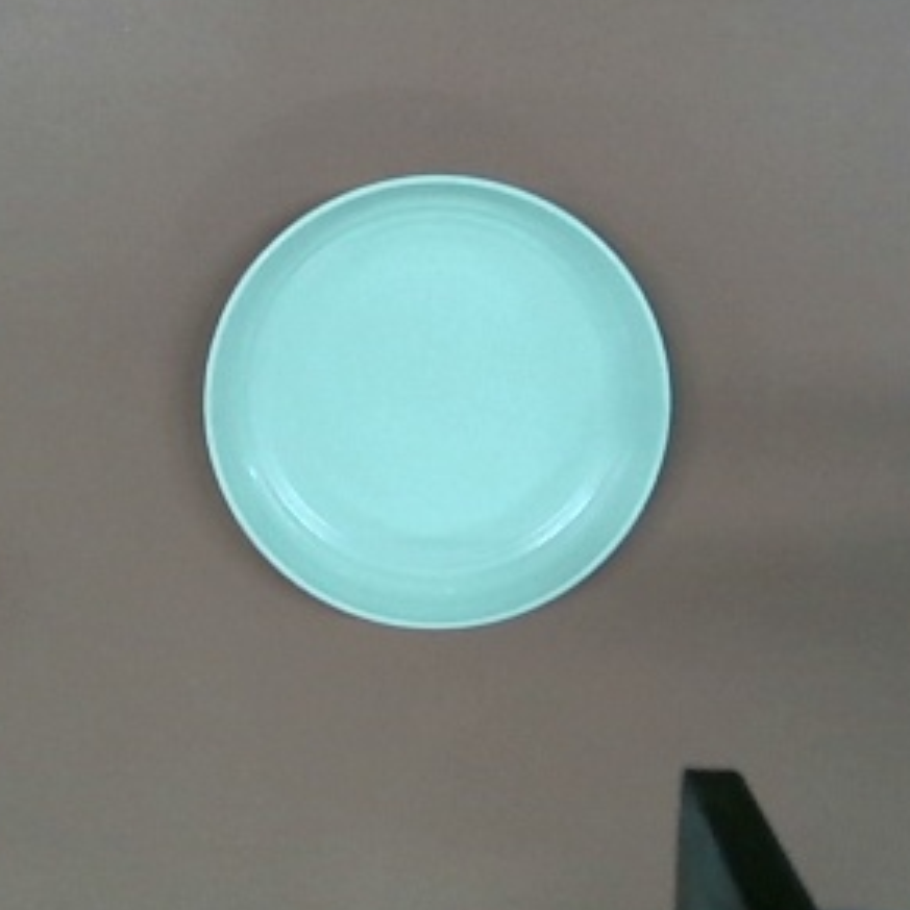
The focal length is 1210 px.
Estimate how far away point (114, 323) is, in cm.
53.5
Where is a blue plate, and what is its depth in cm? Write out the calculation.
Location: (439, 373)
Edge pixels: (204, 401), (667, 401)
Size in the image = 667 − 204 = 463 px
True size ≈ 19.7 cm
Distance = focal length × true size ÷ size in the image = 1210 × 19.7 ÷ 463 = 51.5 cm
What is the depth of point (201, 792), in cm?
57.8
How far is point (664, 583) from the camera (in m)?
0.555
